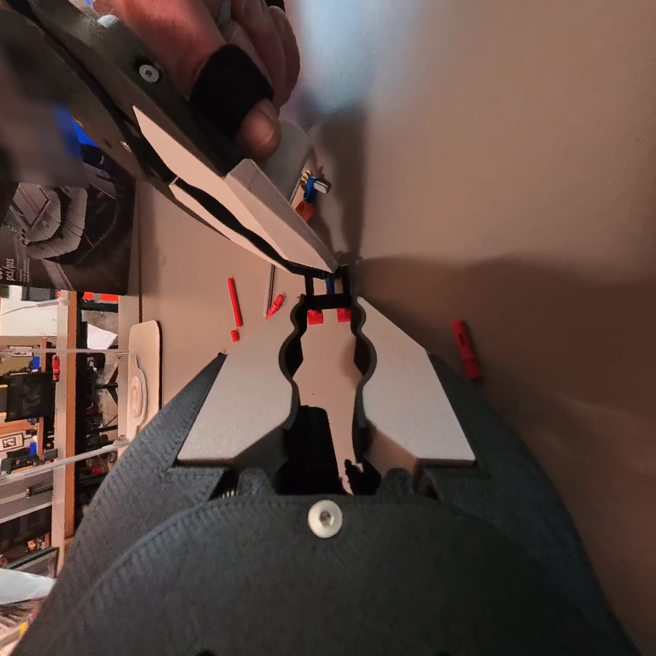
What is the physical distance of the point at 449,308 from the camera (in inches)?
4.76

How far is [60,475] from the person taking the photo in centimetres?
137.6

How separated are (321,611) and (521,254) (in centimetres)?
11.9

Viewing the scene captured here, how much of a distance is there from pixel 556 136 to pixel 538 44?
0.037m

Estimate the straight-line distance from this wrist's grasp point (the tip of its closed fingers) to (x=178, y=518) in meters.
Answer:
0.117

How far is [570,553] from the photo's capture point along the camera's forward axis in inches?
1.90

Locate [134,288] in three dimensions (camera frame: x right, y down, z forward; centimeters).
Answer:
(-34.0, -6.9, 48.4)

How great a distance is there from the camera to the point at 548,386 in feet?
0.319

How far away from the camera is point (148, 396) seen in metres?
0.397

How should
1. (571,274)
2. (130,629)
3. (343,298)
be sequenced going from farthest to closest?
(343,298) → (571,274) → (130,629)

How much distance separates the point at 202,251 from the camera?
29.8 centimetres

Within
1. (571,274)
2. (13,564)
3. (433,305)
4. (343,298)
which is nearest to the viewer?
(571,274)

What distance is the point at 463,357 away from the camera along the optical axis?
0.363 ft

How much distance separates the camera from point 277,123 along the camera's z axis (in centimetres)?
12.0

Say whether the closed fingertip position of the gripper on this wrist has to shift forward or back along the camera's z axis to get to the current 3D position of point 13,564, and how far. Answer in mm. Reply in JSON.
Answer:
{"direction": "forward", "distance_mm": 862}

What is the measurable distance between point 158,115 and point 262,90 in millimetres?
44

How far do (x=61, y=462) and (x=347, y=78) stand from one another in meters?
0.504

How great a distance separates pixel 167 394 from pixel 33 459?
3.769 meters

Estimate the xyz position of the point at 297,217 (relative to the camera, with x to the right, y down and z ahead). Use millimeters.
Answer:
(-14, -51, 128)

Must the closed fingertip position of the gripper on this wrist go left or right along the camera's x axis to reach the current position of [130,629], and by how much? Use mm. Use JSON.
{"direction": "left", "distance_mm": 27}

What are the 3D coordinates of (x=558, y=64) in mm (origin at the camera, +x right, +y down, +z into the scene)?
(82, -94, 98)

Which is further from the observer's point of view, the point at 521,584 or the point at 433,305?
the point at 433,305

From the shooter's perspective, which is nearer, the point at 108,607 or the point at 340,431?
the point at 108,607

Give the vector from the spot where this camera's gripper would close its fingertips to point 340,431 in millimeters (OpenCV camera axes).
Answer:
(7, 76, 9)

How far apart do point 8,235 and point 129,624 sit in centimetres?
59.8

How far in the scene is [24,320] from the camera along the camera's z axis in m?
4.203
